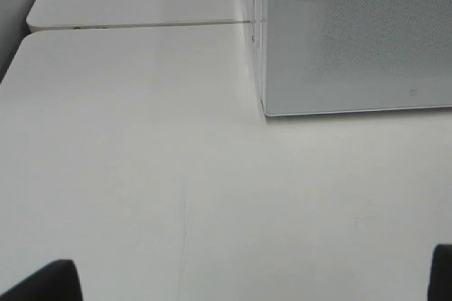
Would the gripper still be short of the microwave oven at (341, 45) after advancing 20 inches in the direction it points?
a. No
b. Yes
a. No
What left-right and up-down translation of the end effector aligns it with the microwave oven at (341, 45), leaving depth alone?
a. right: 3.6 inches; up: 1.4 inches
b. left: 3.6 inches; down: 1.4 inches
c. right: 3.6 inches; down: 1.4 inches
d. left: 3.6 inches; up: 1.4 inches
a. right: 3.6 inches; up: 1.4 inches
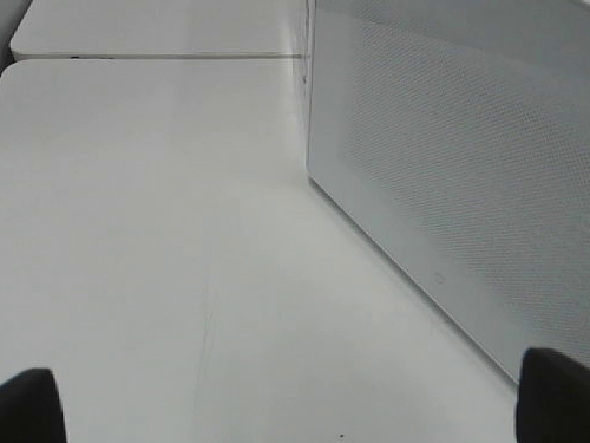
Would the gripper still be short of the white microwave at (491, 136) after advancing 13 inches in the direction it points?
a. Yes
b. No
b. No
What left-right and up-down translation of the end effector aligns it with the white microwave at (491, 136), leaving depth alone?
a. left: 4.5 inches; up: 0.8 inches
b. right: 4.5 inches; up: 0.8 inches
b. right: 4.5 inches; up: 0.8 inches
